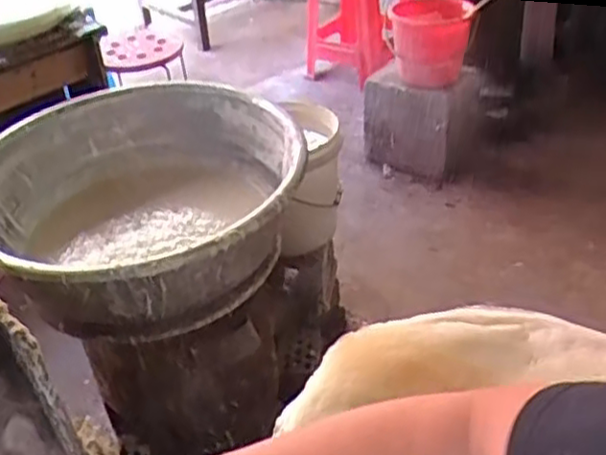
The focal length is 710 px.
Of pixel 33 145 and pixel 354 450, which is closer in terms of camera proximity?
pixel 354 450

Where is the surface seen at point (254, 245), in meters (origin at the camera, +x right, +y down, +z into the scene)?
(-0.074, 0.027, 1.087)

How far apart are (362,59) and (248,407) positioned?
163.4 cm

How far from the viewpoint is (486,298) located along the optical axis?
186.2 cm

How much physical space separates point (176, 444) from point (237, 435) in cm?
13.0

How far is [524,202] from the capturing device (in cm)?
198.8

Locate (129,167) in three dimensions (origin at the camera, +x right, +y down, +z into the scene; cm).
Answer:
(-36.1, -12.5, 148.0)

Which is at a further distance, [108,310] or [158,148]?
[158,148]

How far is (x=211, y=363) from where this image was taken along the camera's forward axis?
51.94 inches

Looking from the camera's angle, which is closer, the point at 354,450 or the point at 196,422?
the point at 354,450

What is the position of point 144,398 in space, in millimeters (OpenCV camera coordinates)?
(-295, 318, 1321)

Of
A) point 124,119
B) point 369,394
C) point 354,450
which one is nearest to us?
point 354,450

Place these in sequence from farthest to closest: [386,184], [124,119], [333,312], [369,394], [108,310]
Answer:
1. [386,184]
2. [333,312]
3. [124,119]
4. [108,310]
5. [369,394]

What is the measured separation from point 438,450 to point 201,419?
1055 millimetres

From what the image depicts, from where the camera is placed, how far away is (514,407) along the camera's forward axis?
385 millimetres

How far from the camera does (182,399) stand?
1338 millimetres

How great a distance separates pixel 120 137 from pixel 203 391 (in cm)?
53.9

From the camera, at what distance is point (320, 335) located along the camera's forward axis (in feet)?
5.690

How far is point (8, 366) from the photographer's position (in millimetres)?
1002

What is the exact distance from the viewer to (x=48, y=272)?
3.176 ft

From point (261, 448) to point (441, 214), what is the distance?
1679 mm

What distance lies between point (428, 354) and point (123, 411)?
2.897ft

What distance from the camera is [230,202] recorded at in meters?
1.439
